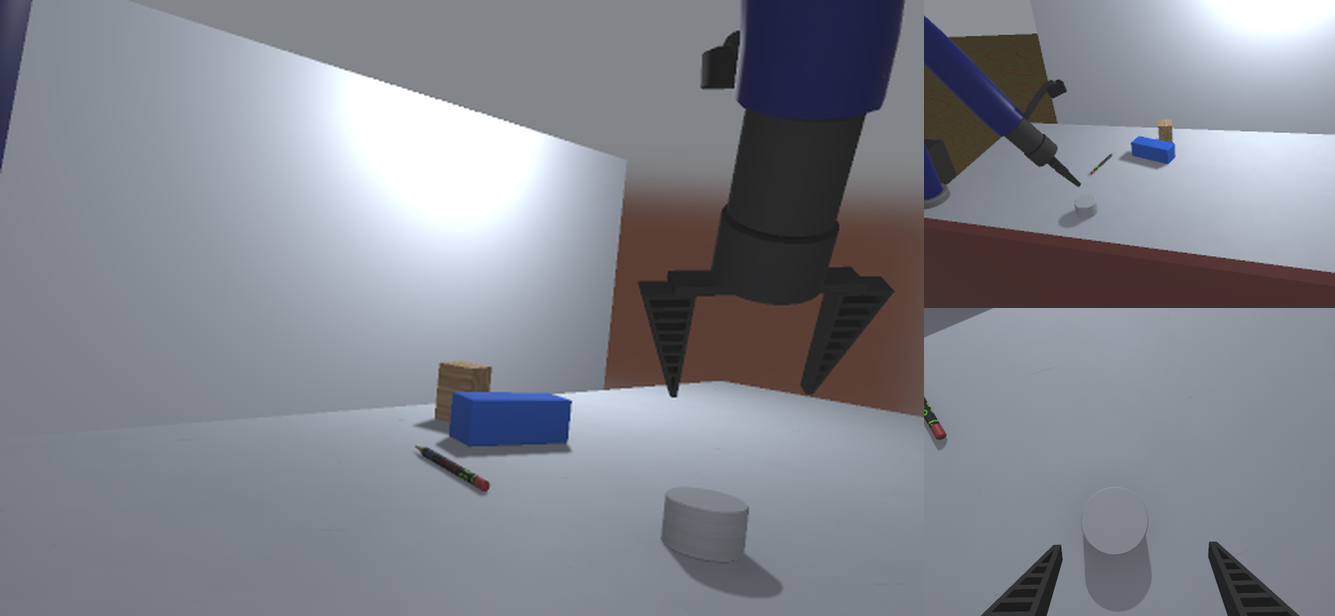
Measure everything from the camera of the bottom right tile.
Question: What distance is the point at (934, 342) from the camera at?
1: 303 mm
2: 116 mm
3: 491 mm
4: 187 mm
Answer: 1

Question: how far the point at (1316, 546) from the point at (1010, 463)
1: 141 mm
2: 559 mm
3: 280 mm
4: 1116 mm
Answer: 3

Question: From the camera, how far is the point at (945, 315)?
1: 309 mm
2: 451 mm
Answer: 1

